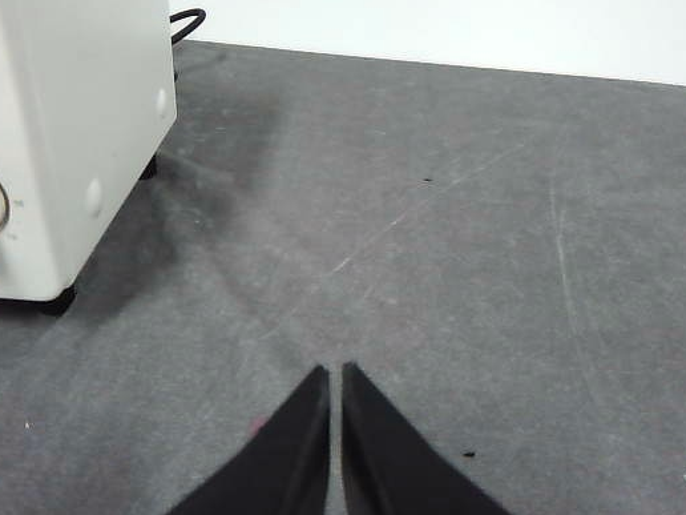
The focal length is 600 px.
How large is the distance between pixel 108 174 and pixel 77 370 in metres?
0.095

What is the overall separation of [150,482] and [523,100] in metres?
0.513

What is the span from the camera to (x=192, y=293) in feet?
1.039

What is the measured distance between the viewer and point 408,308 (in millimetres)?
324

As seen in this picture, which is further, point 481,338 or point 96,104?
point 481,338

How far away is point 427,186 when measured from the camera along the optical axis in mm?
437

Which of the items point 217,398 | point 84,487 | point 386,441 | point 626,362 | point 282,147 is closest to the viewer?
point 386,441

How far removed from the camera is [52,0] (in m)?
0.221

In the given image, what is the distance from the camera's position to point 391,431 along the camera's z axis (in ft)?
0.301

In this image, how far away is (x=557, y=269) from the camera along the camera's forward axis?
0.365 metres

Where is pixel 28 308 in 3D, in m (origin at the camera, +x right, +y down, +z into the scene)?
(-0.155, 0.025, 0.296)

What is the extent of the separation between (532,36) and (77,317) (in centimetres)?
55.7

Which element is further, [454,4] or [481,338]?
[454,4]

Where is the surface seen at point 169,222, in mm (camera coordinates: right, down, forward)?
(-107, -21, 369)

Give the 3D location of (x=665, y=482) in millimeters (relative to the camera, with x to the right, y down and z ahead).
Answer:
(130, 91, 249)

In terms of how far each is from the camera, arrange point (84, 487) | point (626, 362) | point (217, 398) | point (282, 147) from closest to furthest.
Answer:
1. point (84, 487)
2. point (217, 398)
3. point (626, 362)
4. point (282, 147)

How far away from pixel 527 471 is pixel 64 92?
24.1 cm

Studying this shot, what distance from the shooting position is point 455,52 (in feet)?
2.177

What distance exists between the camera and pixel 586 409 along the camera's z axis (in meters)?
0.277

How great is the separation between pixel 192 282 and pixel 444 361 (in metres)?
0.139

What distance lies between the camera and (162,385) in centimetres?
26.5

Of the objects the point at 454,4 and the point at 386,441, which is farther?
the point at 454,4

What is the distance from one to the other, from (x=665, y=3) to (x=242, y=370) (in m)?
0.598
